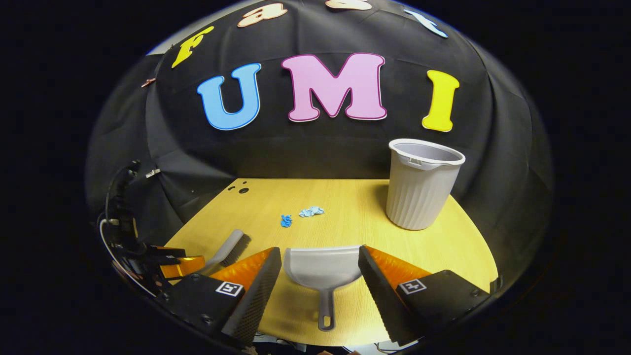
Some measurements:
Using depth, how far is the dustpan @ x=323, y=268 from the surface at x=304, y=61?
Around 26.9 inches, point to point.
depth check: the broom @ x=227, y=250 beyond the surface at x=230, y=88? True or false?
false
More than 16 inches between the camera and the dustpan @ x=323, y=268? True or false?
false
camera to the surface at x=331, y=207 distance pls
About 21.0 inches.
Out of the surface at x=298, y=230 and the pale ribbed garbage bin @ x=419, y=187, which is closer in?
The pale ribbed garbage bin @ x=419, y=187, by the look of it.
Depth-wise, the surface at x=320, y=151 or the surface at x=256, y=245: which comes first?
The surface at x=256, y=245 sits closer.
